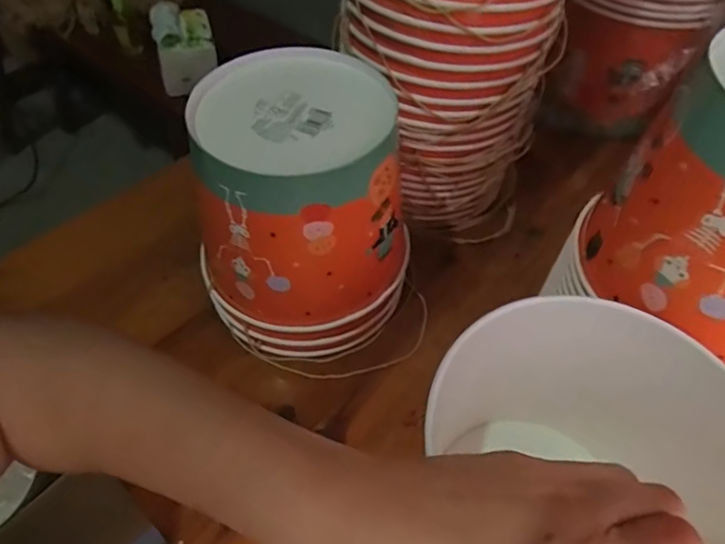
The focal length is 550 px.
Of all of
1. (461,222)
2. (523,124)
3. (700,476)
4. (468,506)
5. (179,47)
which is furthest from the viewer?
(179,47)

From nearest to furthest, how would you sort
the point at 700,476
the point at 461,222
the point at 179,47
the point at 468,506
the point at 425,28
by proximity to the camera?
the point at 468,506 < the point at 700,476 < the point at 425,28 < the point at 461,222 < the point at 179,47

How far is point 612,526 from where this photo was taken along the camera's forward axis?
0.609ft

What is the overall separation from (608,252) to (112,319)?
36.0 cm

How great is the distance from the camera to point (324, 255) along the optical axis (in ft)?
1.142

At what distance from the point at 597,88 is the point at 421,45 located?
10.74 inches

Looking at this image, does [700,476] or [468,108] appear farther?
[468,108]

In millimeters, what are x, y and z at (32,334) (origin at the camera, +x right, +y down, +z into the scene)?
(-159, 30, 264)

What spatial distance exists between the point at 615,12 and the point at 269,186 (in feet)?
1.268

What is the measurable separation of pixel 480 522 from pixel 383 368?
0.794 feet

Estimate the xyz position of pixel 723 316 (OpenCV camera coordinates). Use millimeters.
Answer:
(185, 23, 278)

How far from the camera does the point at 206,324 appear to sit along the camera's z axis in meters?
0.431

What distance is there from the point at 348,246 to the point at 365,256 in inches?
0.72

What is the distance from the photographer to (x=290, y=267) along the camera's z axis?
13.89 inches

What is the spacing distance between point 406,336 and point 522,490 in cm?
25.1

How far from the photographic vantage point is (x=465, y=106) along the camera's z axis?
412mm

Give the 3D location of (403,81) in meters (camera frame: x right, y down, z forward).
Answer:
(0.030, -0.141, 0.402)

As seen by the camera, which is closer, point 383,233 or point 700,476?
point 700,476

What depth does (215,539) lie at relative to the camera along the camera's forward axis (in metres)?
0.340

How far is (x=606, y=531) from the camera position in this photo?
0.183 metres

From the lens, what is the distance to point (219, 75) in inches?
14.23

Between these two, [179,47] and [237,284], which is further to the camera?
[179,47]

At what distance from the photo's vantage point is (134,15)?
1.082 m
